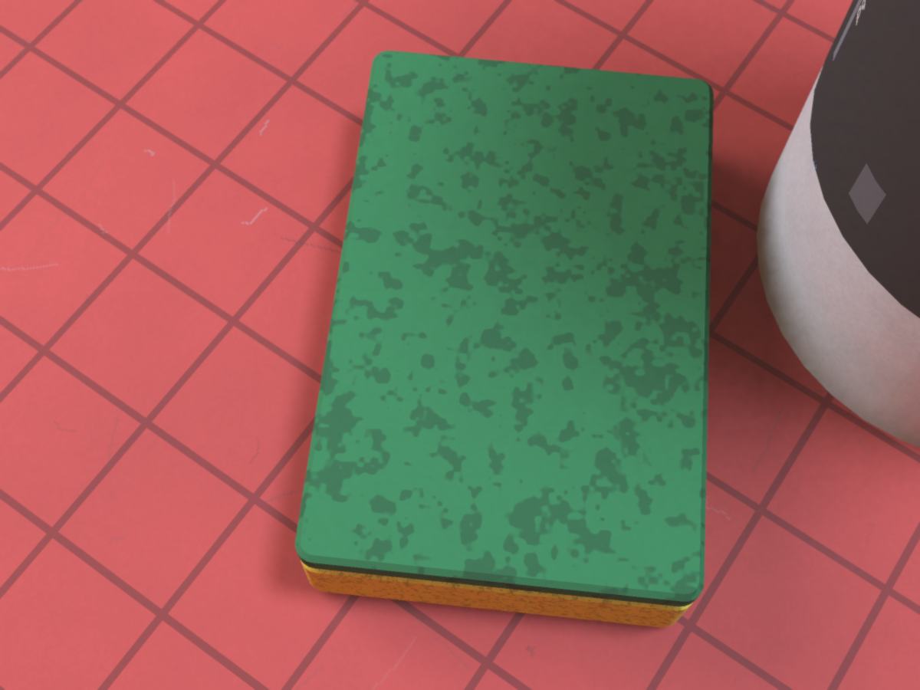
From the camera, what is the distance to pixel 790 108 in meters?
0.27

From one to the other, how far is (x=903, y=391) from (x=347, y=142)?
123 millimetres

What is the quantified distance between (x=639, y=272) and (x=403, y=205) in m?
0.04

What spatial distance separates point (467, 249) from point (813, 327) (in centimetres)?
6.8

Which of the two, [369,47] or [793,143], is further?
[369,47]

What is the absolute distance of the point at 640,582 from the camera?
0.649 ft

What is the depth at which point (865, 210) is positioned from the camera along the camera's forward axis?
0.646ft

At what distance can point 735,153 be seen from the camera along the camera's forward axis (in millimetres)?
261

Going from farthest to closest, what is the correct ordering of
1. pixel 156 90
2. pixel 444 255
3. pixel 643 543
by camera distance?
pixel 156 90
pixel 444 255
pixel 643 543

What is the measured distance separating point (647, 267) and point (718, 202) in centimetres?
4.3

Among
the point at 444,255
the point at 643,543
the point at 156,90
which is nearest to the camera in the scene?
the point at 643,543

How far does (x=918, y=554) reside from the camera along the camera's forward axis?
0.740 feet

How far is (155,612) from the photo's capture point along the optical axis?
0.22 meters

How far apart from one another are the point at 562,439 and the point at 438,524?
2.6 centimetres

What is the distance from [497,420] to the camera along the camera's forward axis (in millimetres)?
209

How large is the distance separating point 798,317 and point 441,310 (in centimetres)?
7.1

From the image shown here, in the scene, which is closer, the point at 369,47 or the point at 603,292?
the point at 603,292

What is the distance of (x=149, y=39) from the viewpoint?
0.27 m

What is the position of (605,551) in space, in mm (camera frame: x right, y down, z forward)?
(24, 34, 200)

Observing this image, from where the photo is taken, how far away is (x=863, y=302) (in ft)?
0.69

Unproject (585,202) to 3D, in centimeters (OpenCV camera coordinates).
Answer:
(2.3, -2.7, 22.7)

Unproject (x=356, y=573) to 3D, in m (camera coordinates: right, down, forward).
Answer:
(-0.017, 0.039, 0.205)
